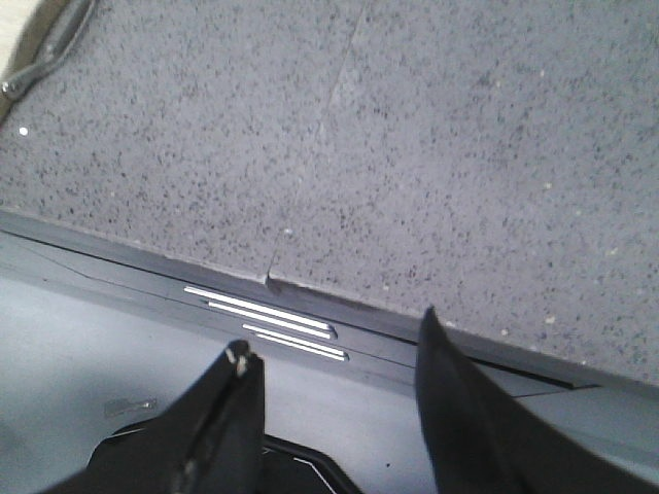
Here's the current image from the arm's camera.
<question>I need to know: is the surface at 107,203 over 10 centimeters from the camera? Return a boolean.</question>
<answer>true</answer>
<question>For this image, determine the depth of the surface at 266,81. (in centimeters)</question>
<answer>From the viewpoint of this photo, the surface at 266,81 is 30.7 centimeters away.</answer>
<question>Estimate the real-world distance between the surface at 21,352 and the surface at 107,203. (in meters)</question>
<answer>The vector from the surface at 21,352 to the surface at 107,203 has a length of 0.998 meters.</answer>
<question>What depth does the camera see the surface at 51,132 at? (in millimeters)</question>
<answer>From the lens, the surface at 51,132 is about 310 millimeters away.</answer>
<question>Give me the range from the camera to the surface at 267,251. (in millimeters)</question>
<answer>Seen from the camera, the surface at 267,251 lies at a depth of 271 millimeters.</answer>
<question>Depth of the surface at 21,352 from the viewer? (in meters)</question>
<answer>The range from the camera to the surface at 21,352 is 1.093 meters.</answer>
